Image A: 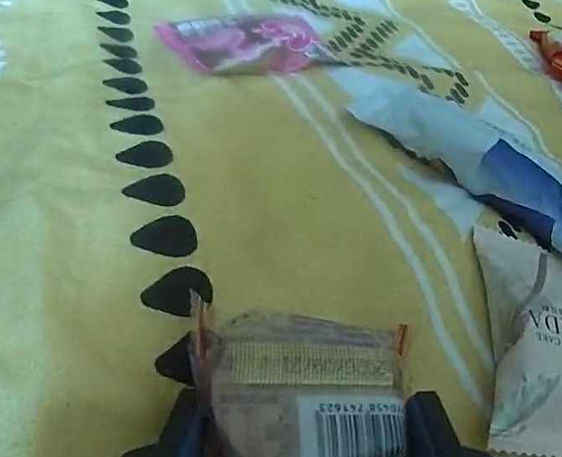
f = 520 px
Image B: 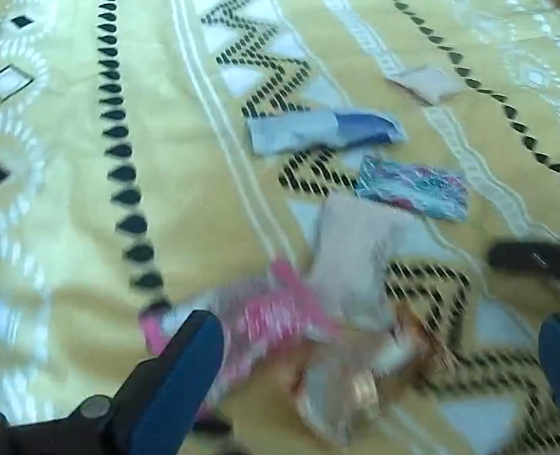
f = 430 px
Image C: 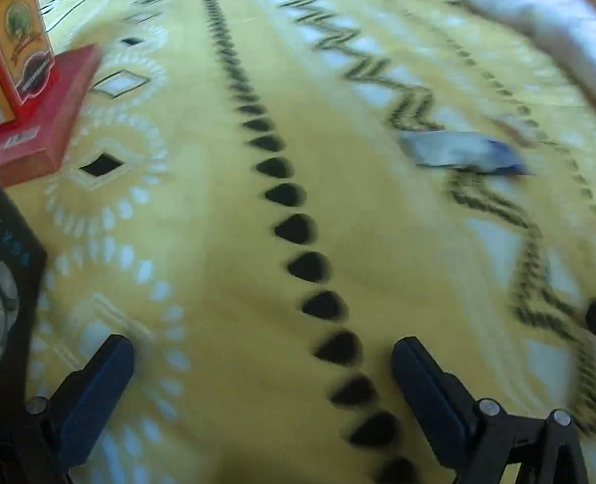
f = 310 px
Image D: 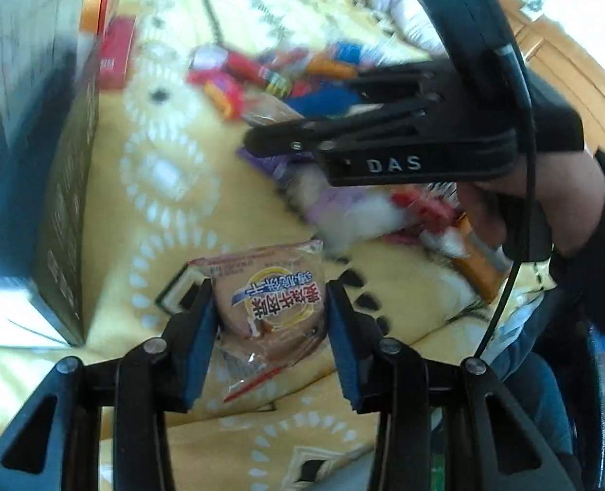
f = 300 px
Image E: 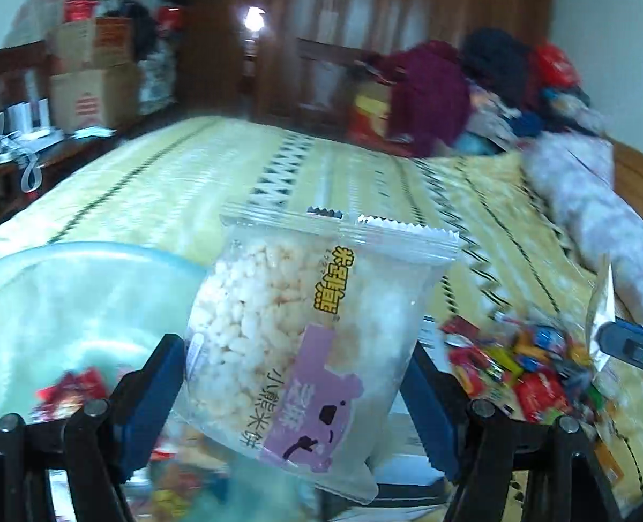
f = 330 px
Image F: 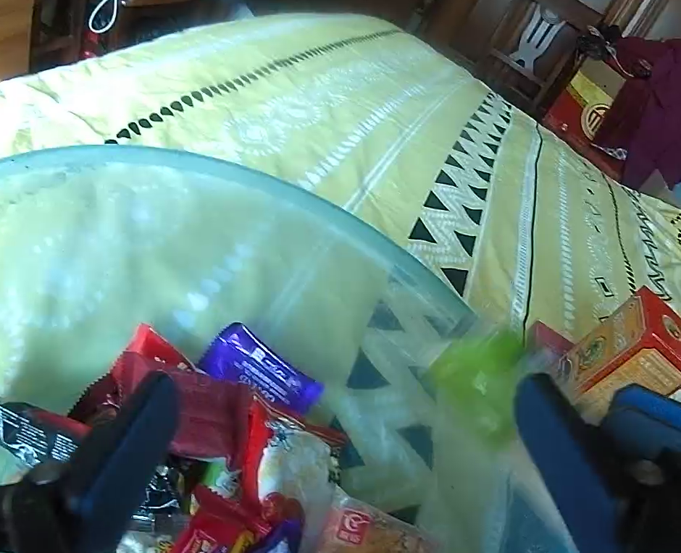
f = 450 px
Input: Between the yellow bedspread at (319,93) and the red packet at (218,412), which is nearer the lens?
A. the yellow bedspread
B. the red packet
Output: B
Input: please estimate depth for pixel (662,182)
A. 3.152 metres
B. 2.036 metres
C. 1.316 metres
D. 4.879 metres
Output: C
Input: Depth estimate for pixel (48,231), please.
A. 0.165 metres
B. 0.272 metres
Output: B
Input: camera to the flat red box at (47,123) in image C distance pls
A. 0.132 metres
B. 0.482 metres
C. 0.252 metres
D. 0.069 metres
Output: A
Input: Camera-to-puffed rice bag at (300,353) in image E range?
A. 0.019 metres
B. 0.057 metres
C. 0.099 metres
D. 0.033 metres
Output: C
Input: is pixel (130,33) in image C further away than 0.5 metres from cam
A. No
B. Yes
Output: A
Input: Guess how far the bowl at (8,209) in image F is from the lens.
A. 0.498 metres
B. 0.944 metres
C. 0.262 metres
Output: C
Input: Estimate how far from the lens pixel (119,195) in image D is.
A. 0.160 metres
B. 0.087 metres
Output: A
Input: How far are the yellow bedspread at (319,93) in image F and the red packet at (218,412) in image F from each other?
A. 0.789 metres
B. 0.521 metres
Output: B
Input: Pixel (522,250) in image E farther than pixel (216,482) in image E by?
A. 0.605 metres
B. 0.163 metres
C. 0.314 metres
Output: A
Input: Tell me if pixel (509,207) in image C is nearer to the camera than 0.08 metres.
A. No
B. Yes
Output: A
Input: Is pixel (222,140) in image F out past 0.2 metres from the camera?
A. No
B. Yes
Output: B
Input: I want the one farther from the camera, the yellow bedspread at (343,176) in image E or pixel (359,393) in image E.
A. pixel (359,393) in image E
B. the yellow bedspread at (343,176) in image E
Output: B
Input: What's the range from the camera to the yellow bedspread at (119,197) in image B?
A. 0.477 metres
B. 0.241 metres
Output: B
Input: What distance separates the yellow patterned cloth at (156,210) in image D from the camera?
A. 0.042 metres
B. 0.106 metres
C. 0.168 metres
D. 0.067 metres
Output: C
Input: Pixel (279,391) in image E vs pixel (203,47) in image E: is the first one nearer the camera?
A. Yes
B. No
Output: A
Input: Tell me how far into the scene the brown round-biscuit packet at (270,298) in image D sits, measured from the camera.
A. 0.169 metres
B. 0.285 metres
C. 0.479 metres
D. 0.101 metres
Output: D
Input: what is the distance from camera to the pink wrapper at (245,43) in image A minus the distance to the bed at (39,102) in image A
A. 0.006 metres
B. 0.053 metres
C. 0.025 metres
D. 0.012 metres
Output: B
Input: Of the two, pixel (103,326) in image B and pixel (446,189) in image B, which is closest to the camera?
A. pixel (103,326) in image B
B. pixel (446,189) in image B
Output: A
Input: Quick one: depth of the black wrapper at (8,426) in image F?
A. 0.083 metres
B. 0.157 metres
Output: B
